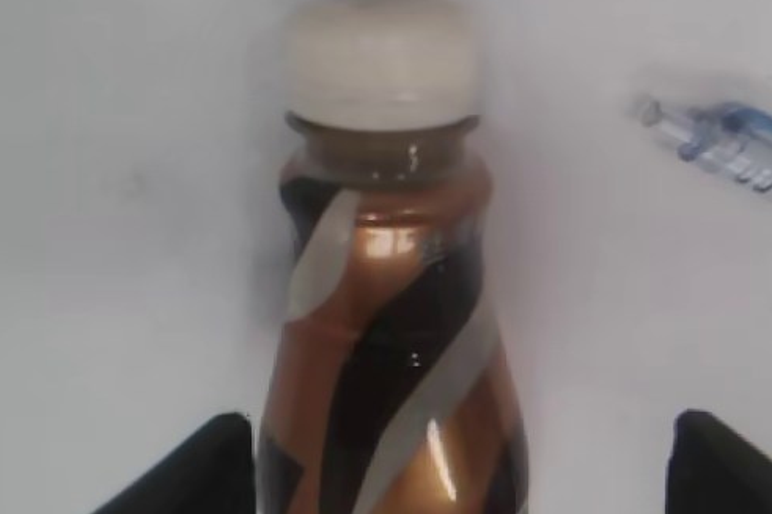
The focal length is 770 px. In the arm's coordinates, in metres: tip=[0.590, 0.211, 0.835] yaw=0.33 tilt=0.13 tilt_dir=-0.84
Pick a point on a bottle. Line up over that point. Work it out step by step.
Bottle: at (393, 470)
Spot straight below the gripper: (457, 400)
Error right in the picture ≈ -0.011 m
Error up in the picture ≈ -0.011 m
Picture right, in the arm's axes = (cos(yaw), sin(yaw)) = (cos(0.33), sin(0.33)) = (0.946, 0.324)
Picture up, in the arm's axes = (-sin(yaw), cos(yaw)) = (-0.324, 0.946)
Move = error right * picture right + error up * picture up = -0.011 * (0.946, 0.324) + (-0.011) * (-0.324, 0.946) = (-0.007, -0.014) m
Target = tip + move = (0.590, 0.211) + (-0.007, -0.014) = (0.583, 0.197) m
Length of the move = sqrt((-0.007)^2 + (-0.014)^2) = 0.016 m
Lined up to begin with (within 0.02 m)? 0.016 < 0.02, so yes
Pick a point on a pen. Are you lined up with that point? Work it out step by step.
Pen: at (736, 142)
Spot straight below the gripper: (457, 400)
Error right in the picture ≈ 0.059 m
Error up in the picture ≈ 0.033 m
Picture right, in the arm's axes = (cos(yaw), sin(yaw)) = (cos(0.33), sin(0.33)) = (0.946, 0.324)
Picture up, in the arm's axes = (-sin(yaw), cos(yaw)) = (-0.324, 0.946)
Move = error right * picture right + error up * picture up = 0.059 * (0.946, 0.324) + 0.033 * (-0.324, 0.946) = (0.045, 0.050) m
Target = tip + move = (0.590, 0.211) + (0.045, 0.050) = (0.635, 0.261) m
Length of the move = sqrt(0.045^2 + 0.050^2) = 0.067 m
Lined up (within 0.02 m)? 0.067 >= 0.02, so no
